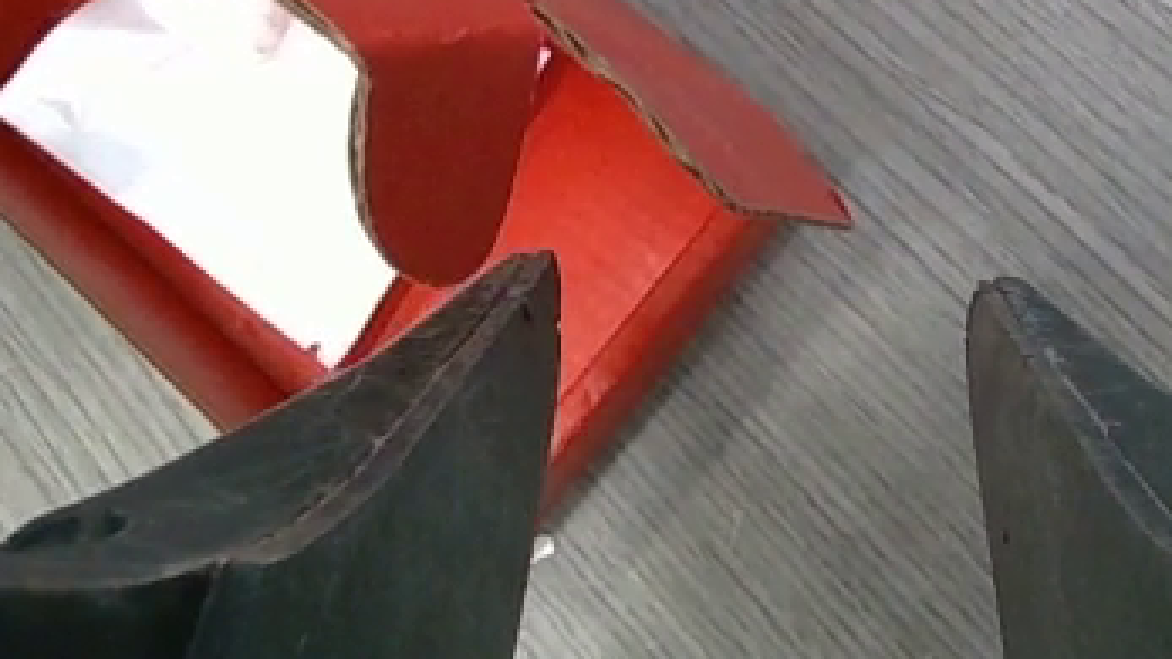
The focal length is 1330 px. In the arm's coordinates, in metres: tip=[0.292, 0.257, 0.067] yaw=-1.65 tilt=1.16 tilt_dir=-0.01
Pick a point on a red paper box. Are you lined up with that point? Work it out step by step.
Red paper box: pixel (616, 157)
Spot straight below the gripper: (808, 352)
Gap right in the picture ≈ -0.031 m
Gap up in the picture ≈ 0.031 m
Picture right, in the arm's axes = (cos(yaw), sin(yaw)) = (cos(-1.65), sin(-1.65)) = (-0.079, -0.997)
Picture up, in the arm's axes = (-sin(yaw), cos(yaw)) = (0.997, -0.079)
Move = gap right × picture right + gap up × picture up = -0.031 × (-0.079, -0.997) + 0.031 × (0.997, -0.079) = (0.033, 0.028) m
Goal = tip + move = (0.292, 0.257) + (0.033, 0.028) = (0.325, 0.285) m
Length of the move = √(0.033² + 0.028²) = 0.043 m
Lined up (within 0.02 m)? 0.043 ≥ 0.02, so no
